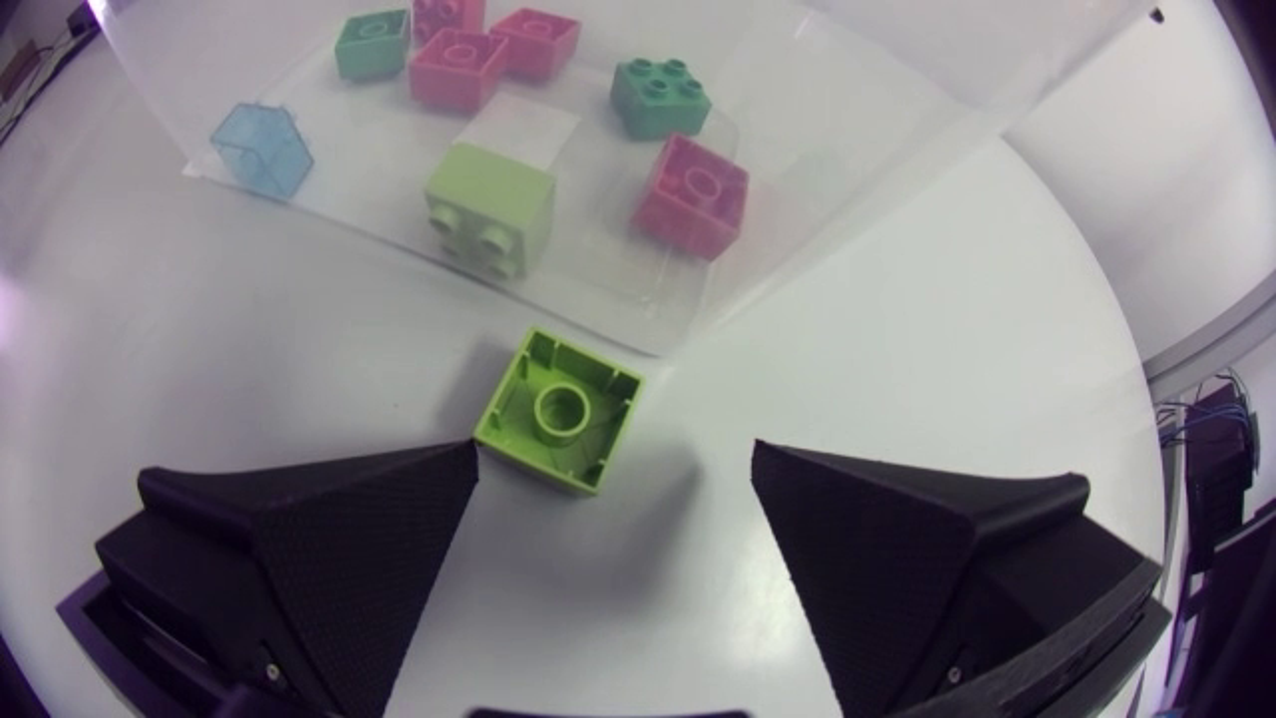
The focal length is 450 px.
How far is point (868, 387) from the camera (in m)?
0.154
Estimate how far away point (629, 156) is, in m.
0.070
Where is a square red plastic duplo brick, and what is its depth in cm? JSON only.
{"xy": [688, 216], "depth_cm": 8.0}
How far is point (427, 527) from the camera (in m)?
0.079
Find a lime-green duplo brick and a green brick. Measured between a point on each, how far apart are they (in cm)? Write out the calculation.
Lime-green duplo brick: at (547, 405), depth ≈ 11.0 cm
Green brick: at (662, 102), depth ≈ 5.7 cm
Gap in the image plane ≈ 5.5 cm
Depth gap = 11.0 − 5.7 = 5.3 cm
Distance = √(gap in the image plane² + depth gap²) = √(5.5² + 5.3²) = 7.6 cm
